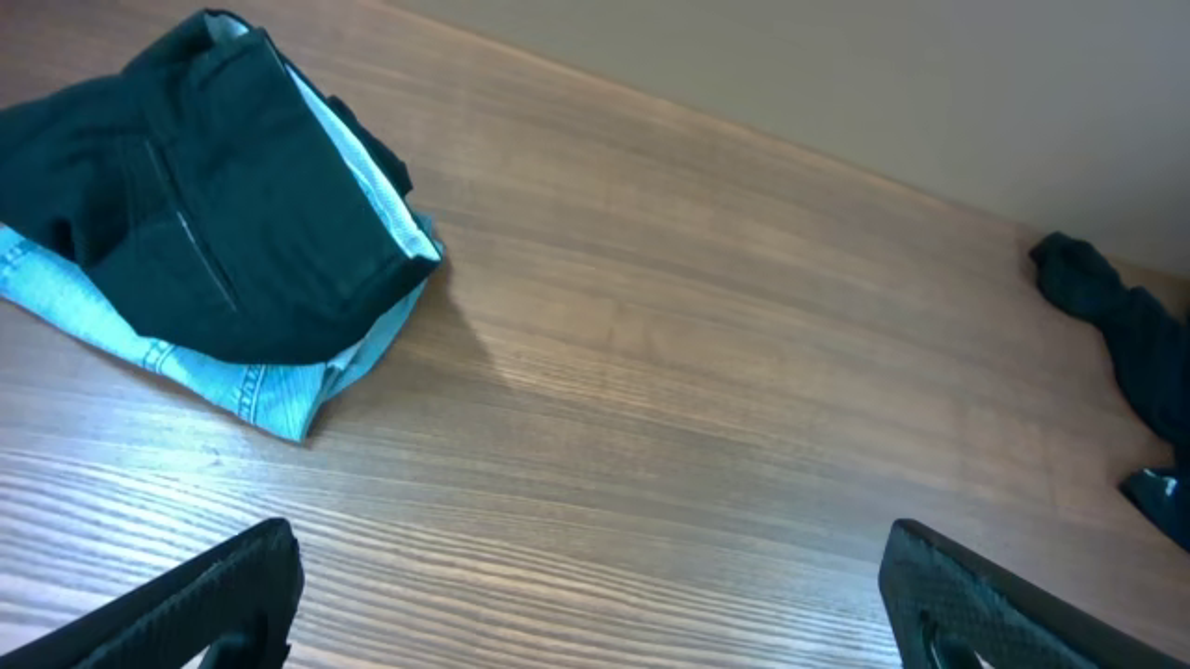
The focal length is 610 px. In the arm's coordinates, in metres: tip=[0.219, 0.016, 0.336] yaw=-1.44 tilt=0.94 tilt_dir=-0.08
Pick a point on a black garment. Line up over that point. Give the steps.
Black garment: at (179, 184)
Where the gripper would land: (447, 610)
Offset right in the picture ≈ -0.184 m
Offset up in the picture ≈ 0.217 m
Picture right, in the arm's axes = (cos(yaw), sin(yaw)) = (cos(-1.44), sin(-1.44)) = (0.130, -0.991)
Picture up, in the arm's axes = (-sin(yaw), cos(yaw)) = (0.991, 0.130)
Move = offset right × picture right + offset up × picture up = -0.184 × (0.130, -0.991) + 0.217 × (0.991, 0.130) = (0.191, 0.211) m
New position = tip + move = (0.219, 0.016) + (0.191, 0.211) = (0.410, 0.227) m
Distance to move = √(0.191² + 0.211²) = 0.285 m
Lined up before the move (within 0.02 m)? 0.285 ≥ 0.02, so no
